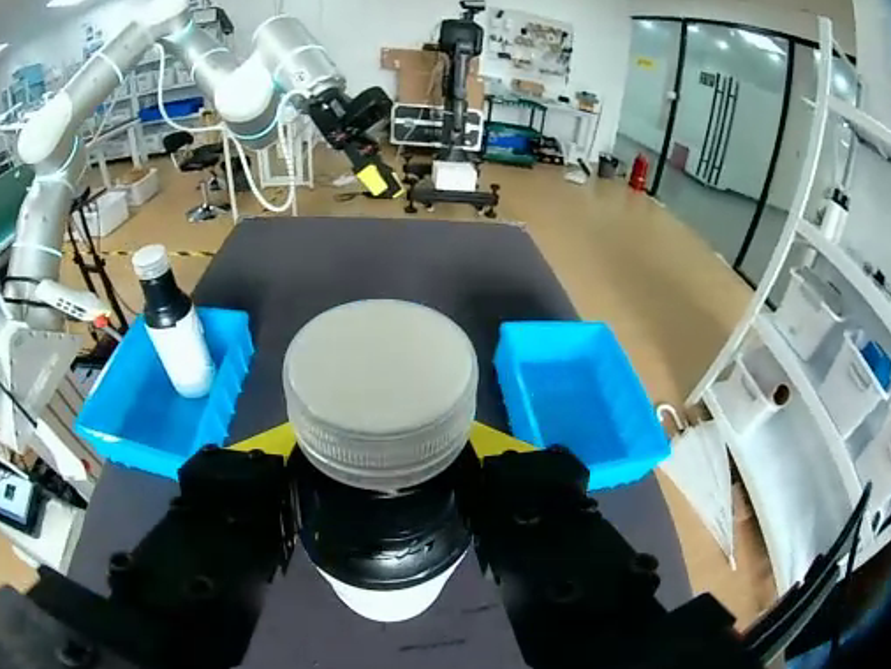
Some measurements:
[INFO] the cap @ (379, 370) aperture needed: 4 cm
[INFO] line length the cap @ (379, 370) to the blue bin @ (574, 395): 47 cm
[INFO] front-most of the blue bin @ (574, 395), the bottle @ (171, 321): the bottle
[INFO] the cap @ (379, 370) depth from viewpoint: 8 cm
